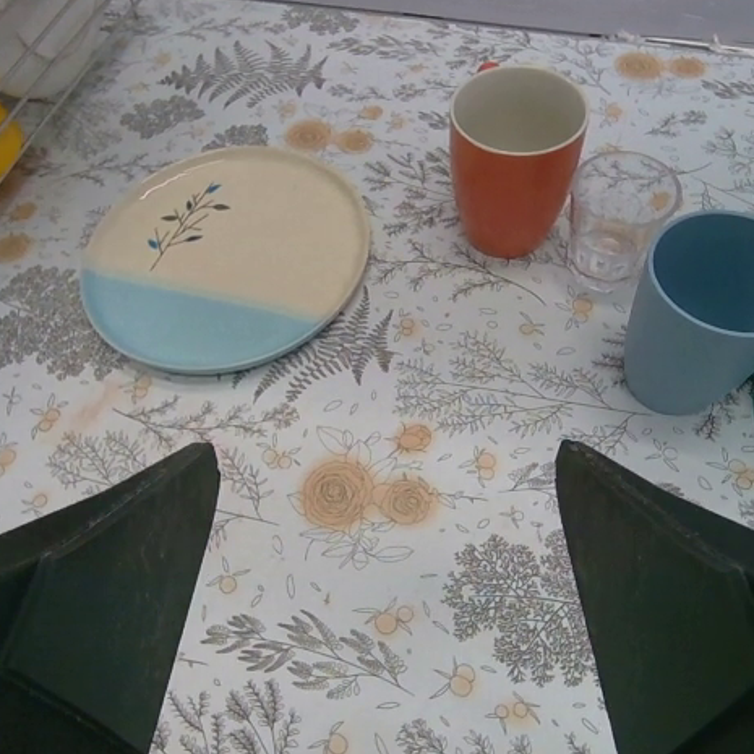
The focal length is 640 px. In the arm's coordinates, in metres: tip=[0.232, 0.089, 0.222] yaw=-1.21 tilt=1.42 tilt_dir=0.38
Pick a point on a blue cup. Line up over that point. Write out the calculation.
Blue cup: pixel (732, 282)
Going straight down, the gripper lands at: (422, 625)
Offset right in the picture ≈ 0.173 m
Offset up in the picture ≈ 0.161 m
Picture right, in the arm's axes = (cos(yaw), sin(yaw)) = (cos(-1.21), sin(-1.21)) = (0.353, -0.936)
Picture up, in the arm's axes = (-sin(yaw), cos(yaw)) = (0.936, 0.353)
Move = offset right × picture right + offset up × picture up = 0.173 × (0.353, -0.936) + 0.161 × (0.936, 0.353) = (0.212, -0.105) m
Goal = tip + move = (0.232, 0.089) + (0.212, -0.105) = (0.444, -0.016) m
Distance to move = √(0.212² + (-0.105)²) = 0.237 m
Lined up before the move (within 0.02 m)? 0.237 ≥ 0.02, so no
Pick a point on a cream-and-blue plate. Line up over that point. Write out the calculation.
Cream-and-blue plate: pixel (234, 253)
Going straight down, the gripper lands at: (422, 625)
Offset right in the picture ≈ -0.132 m
Offset up in the picture ≈ 0.254 m
Picture right, in the arm's axes = (cos(yaw), sin(yaw)) = (cos(-1.21), sin(-1.21)) = (0.353, -0.936)
Picture up, in the arm's axes = (-sin(yaw), cos(yaw)) = (0.936, 0.353)
Move = offset right × picture right + offset up × picture up = -0.132 × (0.353, -0.936) + 0.254 × (0.936, 0.353) = (0.191, 0.213) m
Goal = tip + move = (0.232, 0.089) + (0.191, 0.213) = (0.423, 0.302) m
Distance to move = √(0.191² + 0.213²) = 0.286 m
Lined up before the move (within 0.02 m)? 0.286 ≥ 0.02, so no
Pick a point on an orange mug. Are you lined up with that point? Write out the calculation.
Orange mug: pixel (518, 115)
Going straight down, the gripper lands at: (422, 625)
Offset right in the picture ≈ 0.070 m
Offset up in the picture ≈ 0.294 m
Picture right, in the arm's axes = (cos(yaw), sin(yaw)) = (cos(-1.21), sin(-1.21)) = (0.353, -0.936)
Picture up, in the arm's axes = (-sin(yaw), cos(yaw)) = (0.936, 0.353)
Move = offset right × picture right + offset up × picture up = 0.070 × (0.353, -0.936) + 0.294 × (0.936, 0.353) = (0.300, 0.038) m
Goal = tip + move = (0.232, 0.089) + (0.300, 0.038) = (0.532, 0.127) m
Distance to move = √(0.300² + 0.038²) = 0.302 m
Lined up (within 0.02 m)? 0.302 ≥ 0.02, so no
